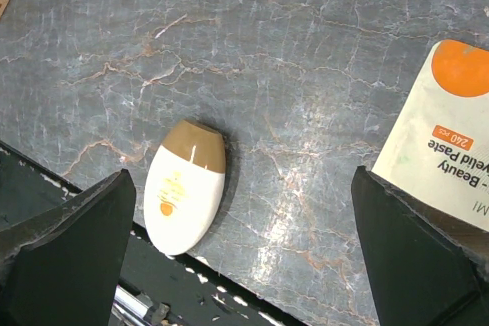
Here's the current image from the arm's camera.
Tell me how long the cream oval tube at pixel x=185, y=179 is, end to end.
It's about 10.0 centimetres long.
